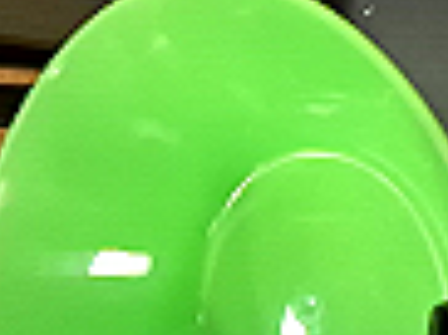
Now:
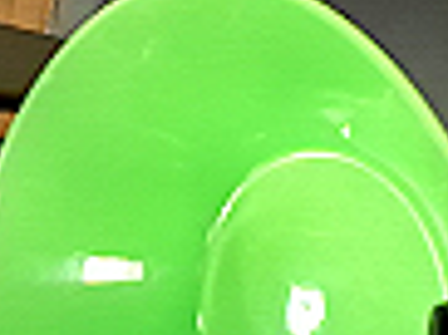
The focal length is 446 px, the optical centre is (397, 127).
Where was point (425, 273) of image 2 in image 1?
moved
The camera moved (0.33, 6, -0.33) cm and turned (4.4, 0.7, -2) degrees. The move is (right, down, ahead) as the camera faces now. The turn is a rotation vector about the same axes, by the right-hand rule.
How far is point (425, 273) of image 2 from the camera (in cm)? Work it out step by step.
In image 1: it moved, so can't triangulate
Depth: about 15.4 cm
